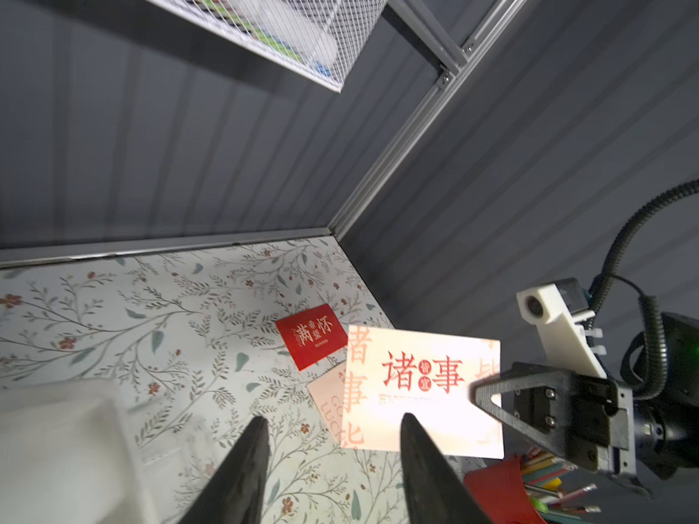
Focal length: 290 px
Question: Could you estimate how far the point at (267,43) is from the camera?
Answer: about 9.4 inches

Question: Camera distance of the point at (26,454)?
Answer: about 4.7 inches

Question: depth from camera for the point at (333,352)
Answer: about 22.0 inches

Question: depth from camera for the point at (467,299)
Answer: about 26.1 inches

Question: What's the camera-distance offset of the point at (504,220) beyond the point at (164,374)?
Answer: about 9.3 inches

Question: What's the depth to the point at (638,174)?
Answer: about 19.4 inches

Question: Distance between the point at (638,174) and the point at (267,43) please
Answer: about 22.9 inches

